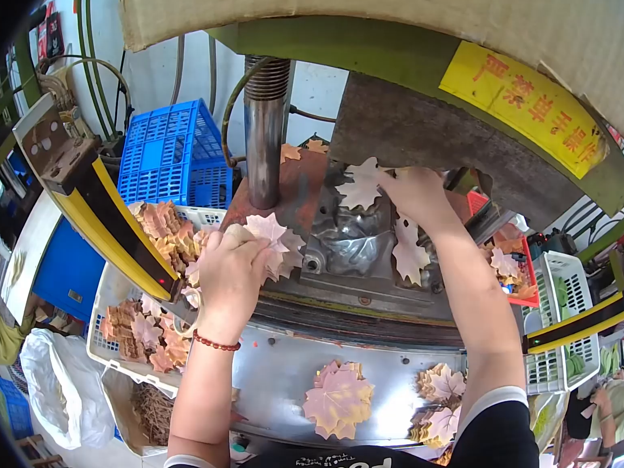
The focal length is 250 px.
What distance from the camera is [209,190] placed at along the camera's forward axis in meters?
1.197

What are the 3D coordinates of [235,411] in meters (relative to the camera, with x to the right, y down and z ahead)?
(-0.136, 0.291, 0.323)

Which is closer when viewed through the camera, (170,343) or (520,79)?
(520,79)

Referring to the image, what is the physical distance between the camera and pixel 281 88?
0.769 ft

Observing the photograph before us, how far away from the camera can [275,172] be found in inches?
14.04

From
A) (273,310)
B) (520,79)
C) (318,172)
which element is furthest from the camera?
(318,172)

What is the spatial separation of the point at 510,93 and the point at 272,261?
306 mm

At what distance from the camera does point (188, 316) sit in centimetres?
33.4

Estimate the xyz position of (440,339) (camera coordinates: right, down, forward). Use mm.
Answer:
(234, 197, 385)

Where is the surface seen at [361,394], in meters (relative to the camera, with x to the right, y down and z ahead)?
(0.067, 0.236, 0.304)

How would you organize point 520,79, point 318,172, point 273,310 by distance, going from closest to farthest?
1. point 520,79
2. point 273,310
3. point 318,172

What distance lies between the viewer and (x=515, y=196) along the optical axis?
13.5cm

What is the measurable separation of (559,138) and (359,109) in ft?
0.382

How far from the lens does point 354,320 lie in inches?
14.95

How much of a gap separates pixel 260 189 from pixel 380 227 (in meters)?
0.187

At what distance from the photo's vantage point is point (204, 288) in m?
0.263

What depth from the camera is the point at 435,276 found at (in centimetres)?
31.2

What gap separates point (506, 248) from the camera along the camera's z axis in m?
0.496

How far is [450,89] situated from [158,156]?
81.1 cm

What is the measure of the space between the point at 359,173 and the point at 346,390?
0.337m

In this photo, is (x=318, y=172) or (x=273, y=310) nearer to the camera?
(x=273, y=310)

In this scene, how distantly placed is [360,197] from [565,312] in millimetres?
972

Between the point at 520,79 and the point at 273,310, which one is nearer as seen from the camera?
the point at 520,79
